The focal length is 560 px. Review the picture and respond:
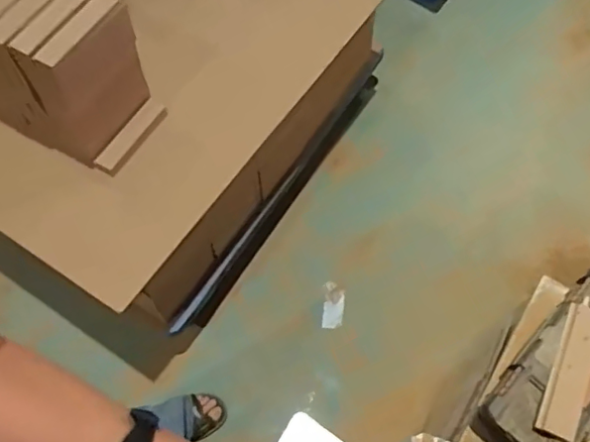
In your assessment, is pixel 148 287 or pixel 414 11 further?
pixel 414 11

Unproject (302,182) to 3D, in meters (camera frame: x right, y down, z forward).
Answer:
(0.023, -0.099, 1.450)

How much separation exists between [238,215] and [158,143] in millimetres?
231

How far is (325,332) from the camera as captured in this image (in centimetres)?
135.4

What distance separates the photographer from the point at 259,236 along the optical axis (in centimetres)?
138.3

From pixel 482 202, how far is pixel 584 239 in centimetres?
28.2

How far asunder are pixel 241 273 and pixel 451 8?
105.1 centimetres

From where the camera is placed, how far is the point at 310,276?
141.1cm

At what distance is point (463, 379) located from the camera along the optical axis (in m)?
1.222

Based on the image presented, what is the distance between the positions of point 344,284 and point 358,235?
0.135m

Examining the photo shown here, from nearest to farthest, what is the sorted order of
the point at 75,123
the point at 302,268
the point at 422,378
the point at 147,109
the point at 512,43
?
the point at 75,123, the point at 147,109, the point at 422,378, the point at 302,268, the point at 512,43

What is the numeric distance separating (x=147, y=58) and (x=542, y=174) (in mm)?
1067

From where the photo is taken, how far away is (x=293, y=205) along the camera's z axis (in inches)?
57.60

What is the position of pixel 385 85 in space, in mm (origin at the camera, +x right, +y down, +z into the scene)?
(256, -382, 1569)

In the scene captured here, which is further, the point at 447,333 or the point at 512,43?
the point at 512,43

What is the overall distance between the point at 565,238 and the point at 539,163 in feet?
0.728

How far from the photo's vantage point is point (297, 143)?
1281 mm

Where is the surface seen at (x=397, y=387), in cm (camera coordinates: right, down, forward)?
(23.2, 37.7, 125.7)

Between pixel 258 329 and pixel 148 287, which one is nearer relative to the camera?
pixel 148 287

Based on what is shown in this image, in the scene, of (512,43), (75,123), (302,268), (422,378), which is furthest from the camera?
(512,43)

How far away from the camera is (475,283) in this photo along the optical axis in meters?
1.341

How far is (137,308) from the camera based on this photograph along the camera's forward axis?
112.7 centimetres

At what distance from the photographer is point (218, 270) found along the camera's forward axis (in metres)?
1.265
